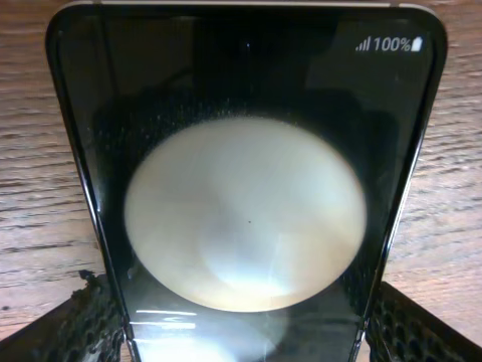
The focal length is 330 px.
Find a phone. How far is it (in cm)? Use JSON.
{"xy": [293, 74], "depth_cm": 6.3}
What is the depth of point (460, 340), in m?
0.064
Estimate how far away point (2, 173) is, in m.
0.076
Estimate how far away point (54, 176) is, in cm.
7.8
